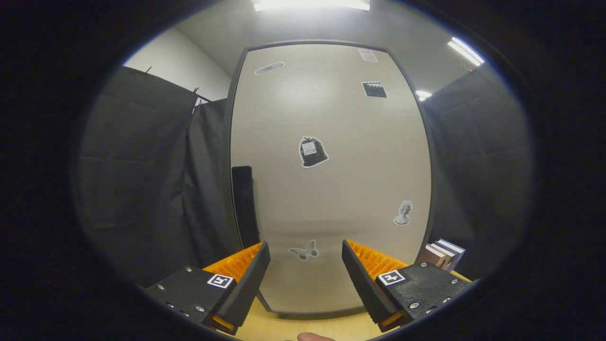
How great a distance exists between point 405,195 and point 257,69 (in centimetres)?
38.9

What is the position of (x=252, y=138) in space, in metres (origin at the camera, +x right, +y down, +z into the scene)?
(-0.087, -0.069, 0.229)

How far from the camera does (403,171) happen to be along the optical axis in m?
0.219

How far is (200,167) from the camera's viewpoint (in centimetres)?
101.9

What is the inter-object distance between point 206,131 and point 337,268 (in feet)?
4.612

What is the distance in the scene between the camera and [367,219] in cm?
22.5

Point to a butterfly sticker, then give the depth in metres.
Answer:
[305,253], 0.230 metres

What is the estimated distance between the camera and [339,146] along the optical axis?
0.733 ft

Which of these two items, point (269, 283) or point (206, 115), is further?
point (206, 115)

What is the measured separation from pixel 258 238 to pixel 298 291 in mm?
180

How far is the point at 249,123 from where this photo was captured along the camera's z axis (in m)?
0.229

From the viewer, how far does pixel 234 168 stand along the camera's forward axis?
0.633 feet

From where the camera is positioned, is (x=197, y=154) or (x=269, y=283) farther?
(x=197, y=154)

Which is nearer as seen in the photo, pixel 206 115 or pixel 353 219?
pixel 353 219

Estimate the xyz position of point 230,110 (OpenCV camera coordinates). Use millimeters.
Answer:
(-137, -136, 231)

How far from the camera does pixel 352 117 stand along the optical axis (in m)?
0.222

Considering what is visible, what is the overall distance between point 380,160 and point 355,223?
0.119 meters

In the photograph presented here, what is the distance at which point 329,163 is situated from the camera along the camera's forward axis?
224mm
